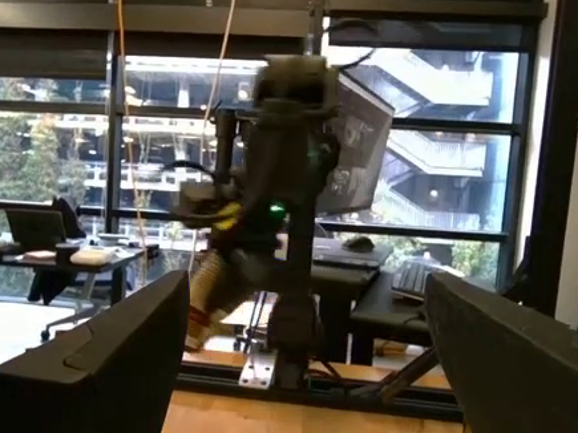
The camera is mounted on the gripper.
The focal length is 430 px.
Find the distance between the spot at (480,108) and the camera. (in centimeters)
The depth is 341.1 centimeters.
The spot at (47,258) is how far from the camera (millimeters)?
I'd estimate 1928 millimeters.
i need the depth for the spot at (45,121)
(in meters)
Somewhere near 3.289 meters.
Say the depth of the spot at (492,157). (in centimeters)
Around 348.8 centimeters.
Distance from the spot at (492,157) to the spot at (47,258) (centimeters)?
roughly 320.5 centimeters
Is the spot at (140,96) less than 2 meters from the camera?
No
